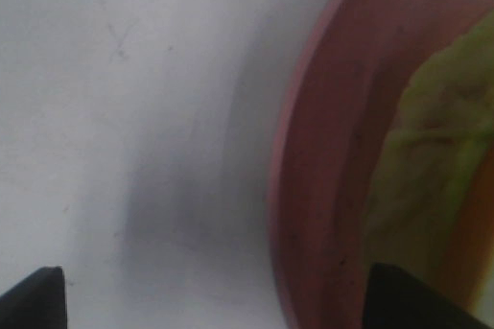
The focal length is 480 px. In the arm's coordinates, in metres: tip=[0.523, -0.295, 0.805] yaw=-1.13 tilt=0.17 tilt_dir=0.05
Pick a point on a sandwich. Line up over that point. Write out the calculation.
Sandwich: at (431, 147)
Where the gripper would land: (203, 232)
Error right in the image ≈ 0.066 m
Error up in the image ≈ 0.035 m
Image right, in the arm's axes = (cos(yaw), sin(yaw)) = (cos(-1.13), sin(-1.13)) = (0.427, -0.904)
Image up, in the arm's axes = (-sin(yaw), cos(yaw)) = (0.904, 0.427)
Move = error right × image right + error up × image up = 0.066 × (0.427, -0.904) + 0.035 × (0.904, 0.427) = (0.060, -0.045) m
New position = tip + move = (0.523, -0.295) + (0.060, -0.045) = (0.583, -0.340) m
Length of the move = √(0.060² + (-0.045)²) = 0.075 m
Lined up before the move (within 0.02 m)? 0.075 ≥ 0.02, so no
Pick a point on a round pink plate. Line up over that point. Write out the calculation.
Round pink plate: at (317, 204)
Where the gripper would land: (203, 232)
Error right in the image ≈ 0.040 m
Error up in the image ≈ 0.011 m
Image right, in the arm's axes = (cos(yaw), sin(yaw)) = (cos(-1.13), sin(-1.13)) = (0.427, -0.904)
Image up, in the arm's axes = (-sin(yaw), cos(yaw)) = (0.904, 0.427)
Move = error right × image right + error up × image up = 0.040 × (0.427, -0.904) + 0.011 × (0.904, 0.427) = (0.027, -0.031) m
New position = tip + move = (0.523, -0.295) + (0.027, -0.031) = (0.550, -0.326) m
Length of the move = √(0.027² + (-0.031)²) = 0.041 m
Lined up before the move (within 0.02 m)? 0.041 ≥ 0.02, so no
